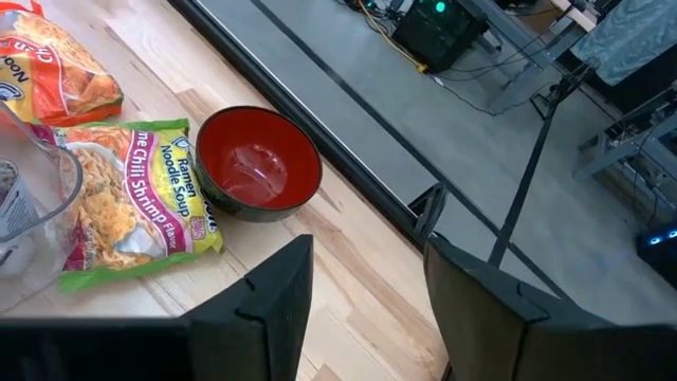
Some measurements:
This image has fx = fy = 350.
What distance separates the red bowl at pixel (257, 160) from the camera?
Looks like 13.3 in.
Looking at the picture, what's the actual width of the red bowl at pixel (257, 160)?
Somewhere near 4.5 in.
